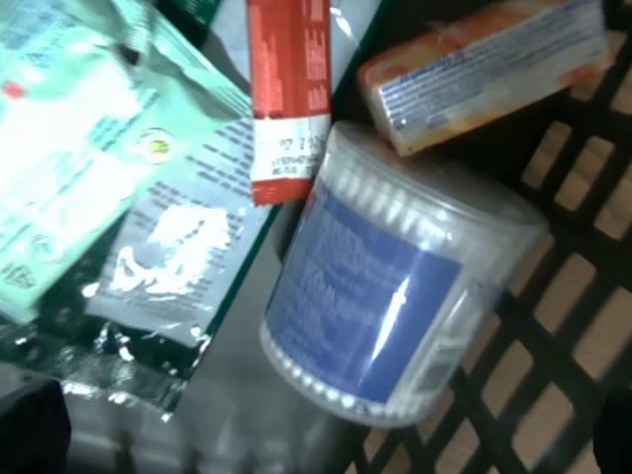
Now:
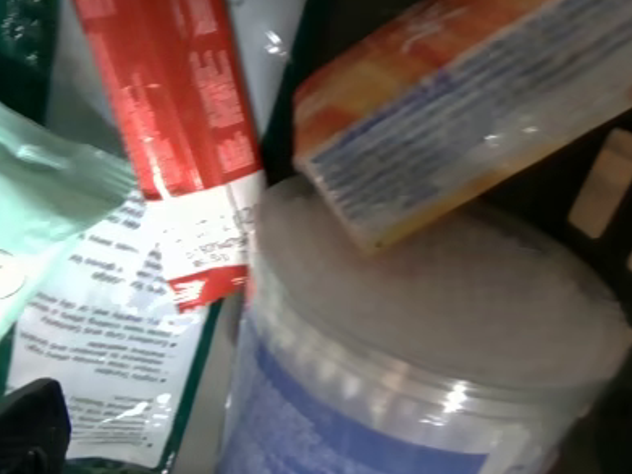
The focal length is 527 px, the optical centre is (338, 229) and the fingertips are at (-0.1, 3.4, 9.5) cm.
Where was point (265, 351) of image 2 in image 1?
[335, 200]
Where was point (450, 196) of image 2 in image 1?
[455, 125]
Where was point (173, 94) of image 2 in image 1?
[291, 52]
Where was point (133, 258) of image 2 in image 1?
[229, 164]
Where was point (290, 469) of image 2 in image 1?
[341, 276]
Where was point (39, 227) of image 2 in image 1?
[191, 120]
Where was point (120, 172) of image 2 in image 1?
[241, 99]
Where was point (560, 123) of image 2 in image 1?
[522, 90]
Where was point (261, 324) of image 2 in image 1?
[333, 184]
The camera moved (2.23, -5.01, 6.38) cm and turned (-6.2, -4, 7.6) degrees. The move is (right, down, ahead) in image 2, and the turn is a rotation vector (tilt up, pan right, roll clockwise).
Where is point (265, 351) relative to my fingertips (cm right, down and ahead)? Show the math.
Same point in image 1: (335, 200)
Lens distortion: small
Without the rotation = (335, 200) rotated by (6.2, 4, -7.6) degrees = (364, 140)
Parallax in y = 140 - 351 = -211 px
Pixels from centre = 140 - 229 = -89 px
Depth = (focal length · move down - pixels from centre · move ahead) / parallax = (527 · (-5.01) - (-89) · 6.38) / (-211) = (-2640.27 - (-567.82)) / (-211) = -2072.45 / (-211) = 9.8 cm
Right of the camera = (x - centre x) · depth / focal length = (265 - 338) · 9.8 / 527 = -1.4 cm
Down from the camera = (y - centre y) · depth / focal length = (351 - 229) · 9.8 / 527 = 2.3 cm
From the fingertips = (right, down, depth) - fingertips = (-1.4, 2.3, 9.8) - (-0.1, 3.4, 9.5) = (-1.3, -1.1, 0.3) cm
Between the fingers? maybe
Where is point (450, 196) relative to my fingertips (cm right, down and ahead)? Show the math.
Same point in image 1: (455, 125)
Lens distortion: small
Without the rotation = (455, 125) rotated by (6.2, 4, -7.6) degrees = (479, 44)
Parallax in y = 44 - 196 = -152 px
Pixels from centre = 44 - 229 = -185 px
Depth = (focal length · move down - pixels from centre · move ahead) / parallax = (527 · (-5.01) - (-185) · 6.38) / (-152) = (-2640.27 - (-1180.3)) / (-152) = -1459.97 / (-152) = 9.6 cm
Right of the camera = (x - centre x) · depth / focal length = (450 - 338) · 9.6 / 527 = 2.0 cm
Down from the camera = (y - centre y) · depth / focal length = (196 - 229) · 9.6 / 527 = -0.6 cm
From the fingertips = (right, down, depth) - fingertips = (2.0, -0.6, 9.6) - (-0.1, 3.4, 9.5) = (2.1, -4.0, 0.1) cm
Between the fingers? no
